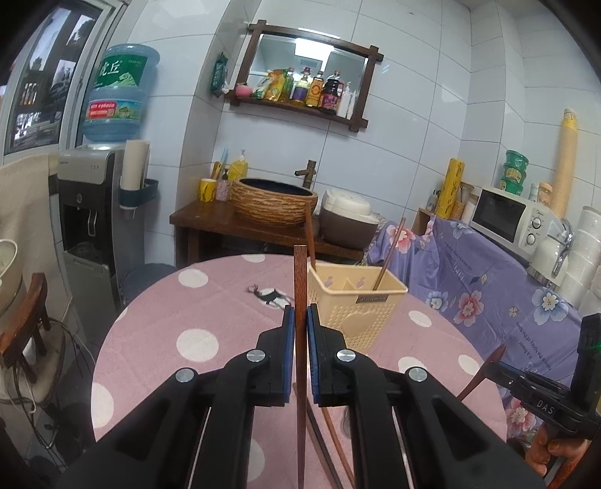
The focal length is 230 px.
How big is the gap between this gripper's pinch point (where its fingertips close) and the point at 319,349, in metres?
0.049

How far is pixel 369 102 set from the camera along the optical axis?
1.058 m

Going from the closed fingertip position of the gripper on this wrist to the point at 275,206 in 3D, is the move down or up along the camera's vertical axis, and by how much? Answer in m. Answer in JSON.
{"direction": "up", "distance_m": 0.206}

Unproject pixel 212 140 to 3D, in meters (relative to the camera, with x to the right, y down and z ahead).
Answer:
(-0.465, -0.582, 1.040)

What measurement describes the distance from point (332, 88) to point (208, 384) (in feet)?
4.069

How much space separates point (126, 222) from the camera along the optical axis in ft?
2.300

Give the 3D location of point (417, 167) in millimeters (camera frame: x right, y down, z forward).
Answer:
(715, -521, 1221)

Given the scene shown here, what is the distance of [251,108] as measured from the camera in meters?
1.045

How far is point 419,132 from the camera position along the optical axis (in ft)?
3.704

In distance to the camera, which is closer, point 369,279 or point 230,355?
point 230,355

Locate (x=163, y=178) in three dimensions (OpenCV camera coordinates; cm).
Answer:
(-56.2, -30.1, 79.0)

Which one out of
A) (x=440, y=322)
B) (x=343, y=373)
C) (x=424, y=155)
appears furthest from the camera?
(x=424, y=155)

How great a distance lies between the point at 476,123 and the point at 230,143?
152.6 cm

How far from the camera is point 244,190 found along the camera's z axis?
84.6 centimetres

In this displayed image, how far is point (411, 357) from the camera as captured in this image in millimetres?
390

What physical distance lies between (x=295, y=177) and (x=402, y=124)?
28.31 inches

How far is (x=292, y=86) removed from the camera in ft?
3.125

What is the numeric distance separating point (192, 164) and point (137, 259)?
0.498m

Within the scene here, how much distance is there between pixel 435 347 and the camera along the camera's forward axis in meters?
0.424

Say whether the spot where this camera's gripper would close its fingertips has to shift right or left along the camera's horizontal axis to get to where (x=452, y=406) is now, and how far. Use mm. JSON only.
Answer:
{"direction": "right", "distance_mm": 44}

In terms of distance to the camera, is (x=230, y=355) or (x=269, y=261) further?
(x=269, y=261)

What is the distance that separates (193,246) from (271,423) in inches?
31.43

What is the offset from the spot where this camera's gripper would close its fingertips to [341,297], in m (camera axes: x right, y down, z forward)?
(0.049, 0.020, 0.143)

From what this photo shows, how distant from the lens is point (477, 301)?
709 mm

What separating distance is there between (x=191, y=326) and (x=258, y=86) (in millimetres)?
1131

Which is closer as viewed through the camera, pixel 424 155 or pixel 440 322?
pixel 440 322

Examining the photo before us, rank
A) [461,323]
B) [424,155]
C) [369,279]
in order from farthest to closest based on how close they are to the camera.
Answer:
[424,155], [461,323], [369,279]
